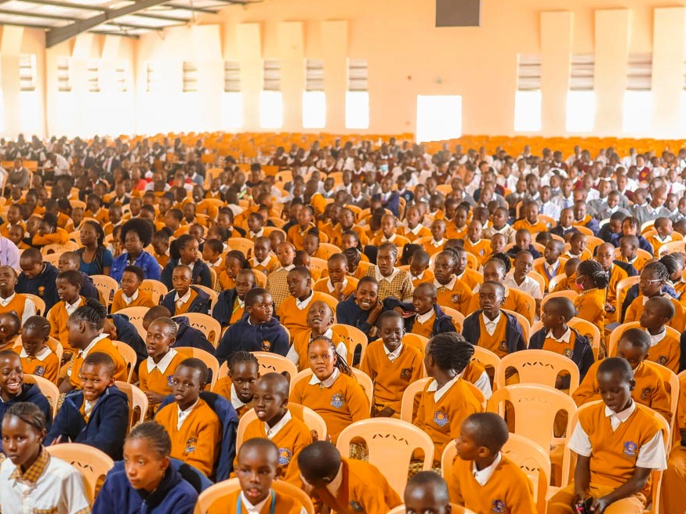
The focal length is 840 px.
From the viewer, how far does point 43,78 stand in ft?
95.5

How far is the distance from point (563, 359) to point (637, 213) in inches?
283

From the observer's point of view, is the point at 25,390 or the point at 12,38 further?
the point at 12,38

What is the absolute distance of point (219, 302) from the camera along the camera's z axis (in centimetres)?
733

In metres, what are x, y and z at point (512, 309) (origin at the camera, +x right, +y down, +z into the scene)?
(1.46, 0.45, 7.35)

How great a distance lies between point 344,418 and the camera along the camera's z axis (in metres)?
5.02

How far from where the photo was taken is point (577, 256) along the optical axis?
28.9ft

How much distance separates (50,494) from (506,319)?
12.4ft

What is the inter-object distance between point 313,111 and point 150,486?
28256mm

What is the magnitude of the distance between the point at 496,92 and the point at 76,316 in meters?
24.5

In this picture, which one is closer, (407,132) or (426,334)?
(426,334)

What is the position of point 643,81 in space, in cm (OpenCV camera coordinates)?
(919, -540, 2615)

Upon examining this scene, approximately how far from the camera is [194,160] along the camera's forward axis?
19.5 meters

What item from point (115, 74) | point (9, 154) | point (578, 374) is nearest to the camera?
point (578, 374)

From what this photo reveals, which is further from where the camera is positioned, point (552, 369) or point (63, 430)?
point (552, 369)

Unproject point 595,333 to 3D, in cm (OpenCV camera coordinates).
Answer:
(191, 58, 647)

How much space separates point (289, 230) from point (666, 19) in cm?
1901

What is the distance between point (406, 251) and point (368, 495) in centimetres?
529

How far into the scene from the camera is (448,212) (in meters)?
11.3

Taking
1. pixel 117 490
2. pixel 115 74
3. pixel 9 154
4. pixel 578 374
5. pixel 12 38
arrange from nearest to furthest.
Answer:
1. pixel 117 490
2. pixel 578 374
3. pixel 9 154
4. pixel 12 38
5. pixel 115 74

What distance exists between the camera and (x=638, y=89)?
86.0 feet

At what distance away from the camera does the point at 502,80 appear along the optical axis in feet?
92.2

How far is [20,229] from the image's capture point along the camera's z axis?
1002 cm
